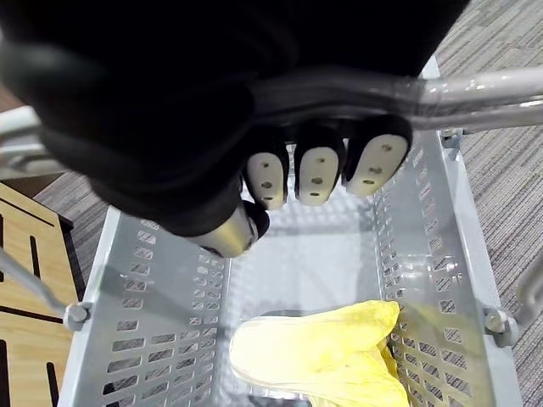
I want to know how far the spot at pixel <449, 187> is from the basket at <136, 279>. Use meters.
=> Estimated: 0.215 m.
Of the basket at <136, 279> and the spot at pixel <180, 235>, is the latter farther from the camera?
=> nope
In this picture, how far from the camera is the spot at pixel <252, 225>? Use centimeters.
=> Close to 10.3 cm.
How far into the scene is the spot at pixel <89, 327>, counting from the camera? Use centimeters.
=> That's 15.3 cm.
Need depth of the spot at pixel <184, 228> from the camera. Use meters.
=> Estimated at 0.075 m.
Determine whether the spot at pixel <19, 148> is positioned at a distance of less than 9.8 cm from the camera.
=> yep
